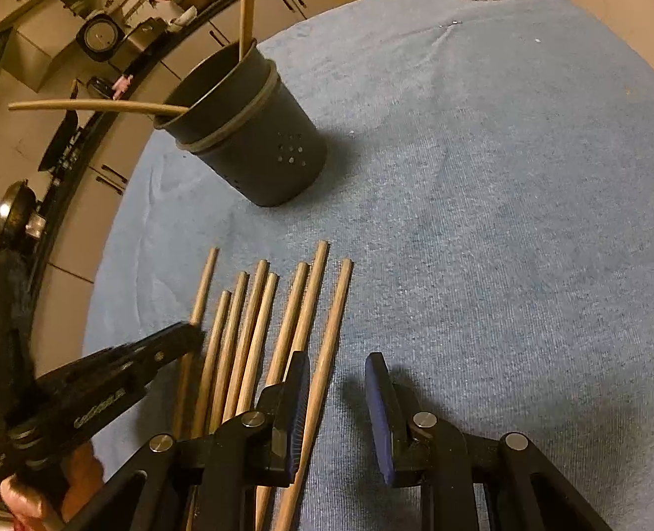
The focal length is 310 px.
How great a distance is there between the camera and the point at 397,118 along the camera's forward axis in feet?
0.640

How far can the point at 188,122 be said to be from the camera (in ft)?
0.446

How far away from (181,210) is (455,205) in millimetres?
253

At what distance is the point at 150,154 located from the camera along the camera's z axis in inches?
16.61

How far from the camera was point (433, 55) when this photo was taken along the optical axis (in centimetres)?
20.8

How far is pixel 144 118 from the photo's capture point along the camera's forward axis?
1041 mm

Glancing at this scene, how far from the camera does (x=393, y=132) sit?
0.191 meters

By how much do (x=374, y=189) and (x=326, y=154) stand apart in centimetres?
5.4

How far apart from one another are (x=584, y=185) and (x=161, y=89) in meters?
1.600

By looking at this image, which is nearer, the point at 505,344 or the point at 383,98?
the point at 505,344

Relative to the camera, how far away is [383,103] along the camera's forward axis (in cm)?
20.8

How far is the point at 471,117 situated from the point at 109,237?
47.8cm

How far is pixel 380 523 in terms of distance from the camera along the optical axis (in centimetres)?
10.3

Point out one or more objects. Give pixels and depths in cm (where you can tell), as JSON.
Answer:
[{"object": "cluttered counter", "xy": [66, 184]}, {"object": "holder", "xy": [265, 146], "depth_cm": 16.7}]

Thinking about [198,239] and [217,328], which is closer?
[217,328]

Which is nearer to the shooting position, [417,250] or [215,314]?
[417,250]

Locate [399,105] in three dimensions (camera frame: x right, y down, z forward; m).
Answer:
(0.053, -0.119, 0.199)

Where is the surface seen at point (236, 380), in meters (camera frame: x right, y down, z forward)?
(-0.054, 0.068, 0.167)
